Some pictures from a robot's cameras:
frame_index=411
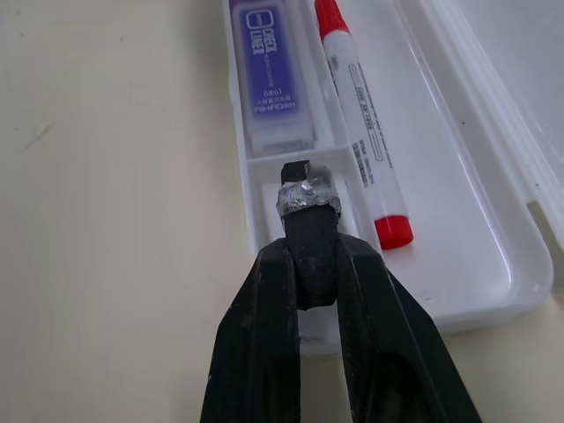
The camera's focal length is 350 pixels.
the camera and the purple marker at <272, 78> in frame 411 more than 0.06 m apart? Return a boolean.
true
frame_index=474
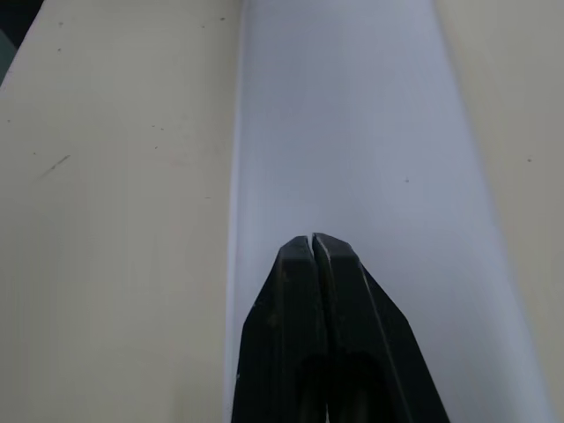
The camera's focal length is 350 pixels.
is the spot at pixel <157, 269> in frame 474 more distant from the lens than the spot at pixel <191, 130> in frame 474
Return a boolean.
false
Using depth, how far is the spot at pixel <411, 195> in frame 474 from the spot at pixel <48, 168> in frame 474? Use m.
0.153 m
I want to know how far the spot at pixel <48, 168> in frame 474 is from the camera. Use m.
0.154 m
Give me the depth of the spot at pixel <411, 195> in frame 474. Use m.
0.117 m
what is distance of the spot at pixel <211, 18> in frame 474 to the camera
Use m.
0.185 m
